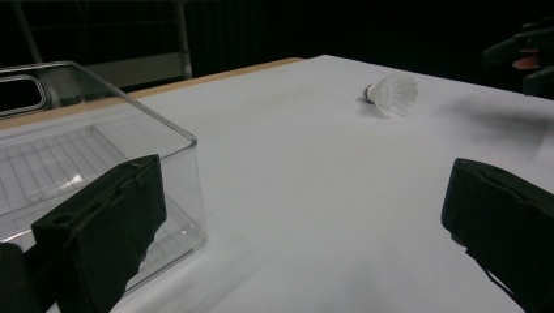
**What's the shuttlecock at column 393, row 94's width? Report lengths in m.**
About 0.059 m.

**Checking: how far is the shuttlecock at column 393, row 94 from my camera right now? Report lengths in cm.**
About 40.1 cm.

